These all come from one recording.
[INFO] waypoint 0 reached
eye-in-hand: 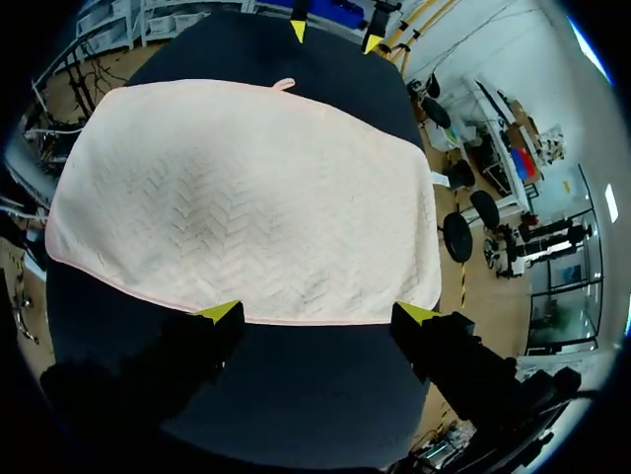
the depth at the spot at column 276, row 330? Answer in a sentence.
I'd say 22.3 centimeters.

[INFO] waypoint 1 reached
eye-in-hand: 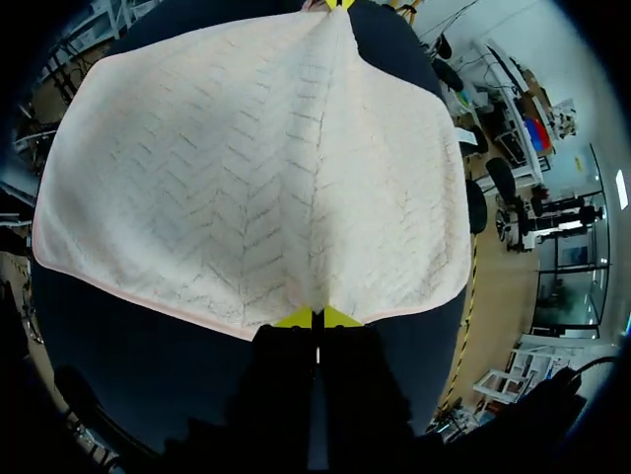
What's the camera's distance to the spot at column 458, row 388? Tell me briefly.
Maybe 128.2 centimeters.

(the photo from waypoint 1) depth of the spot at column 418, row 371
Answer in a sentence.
The spot at column 418, row 371 sits about 22.0 centimeters away.

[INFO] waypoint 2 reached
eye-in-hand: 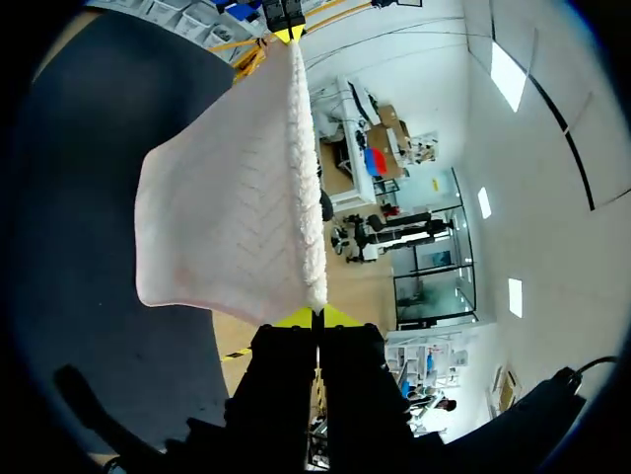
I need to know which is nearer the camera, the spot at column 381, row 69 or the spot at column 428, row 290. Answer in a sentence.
The nearer one is the spot at column 381, row 69.

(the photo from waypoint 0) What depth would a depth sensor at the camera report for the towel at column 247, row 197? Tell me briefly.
Somewhere near 24.9 centimeters.

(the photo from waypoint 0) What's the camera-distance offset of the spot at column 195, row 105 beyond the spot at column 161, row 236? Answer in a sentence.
The spot at column 195, row 105 is farther by 4.7 centimeters.

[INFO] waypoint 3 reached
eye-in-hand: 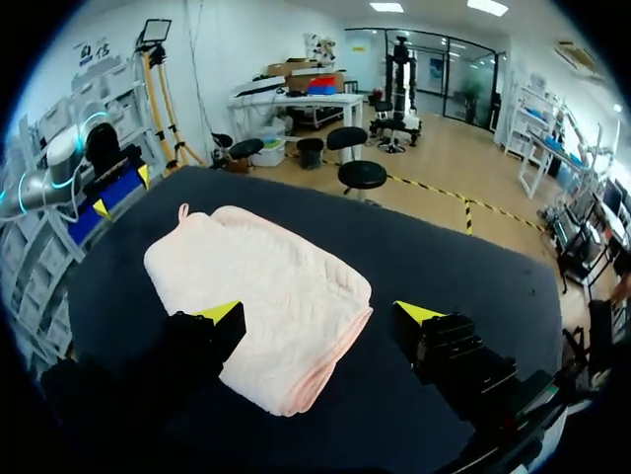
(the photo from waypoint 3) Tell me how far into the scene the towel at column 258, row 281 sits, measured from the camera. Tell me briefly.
About 28.3 centimeters.

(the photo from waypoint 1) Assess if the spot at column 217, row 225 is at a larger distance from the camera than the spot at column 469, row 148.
no

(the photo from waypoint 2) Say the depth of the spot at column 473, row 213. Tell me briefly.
Roughly 352.8 centimeters.

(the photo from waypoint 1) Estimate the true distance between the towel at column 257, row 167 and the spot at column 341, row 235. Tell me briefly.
Roughly 8.8 centimeters.

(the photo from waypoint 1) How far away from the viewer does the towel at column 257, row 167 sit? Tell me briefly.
Estimated at 15.5 centimeters.

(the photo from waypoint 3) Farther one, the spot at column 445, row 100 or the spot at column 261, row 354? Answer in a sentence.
My answer is the spot at column 445, row 100.

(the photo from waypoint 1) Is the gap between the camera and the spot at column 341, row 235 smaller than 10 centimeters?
no

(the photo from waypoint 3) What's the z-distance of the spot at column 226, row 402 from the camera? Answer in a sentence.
It's 16.8 centimeters away.

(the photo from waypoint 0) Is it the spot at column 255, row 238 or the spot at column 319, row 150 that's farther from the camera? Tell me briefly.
The spot at column 319, row 150.

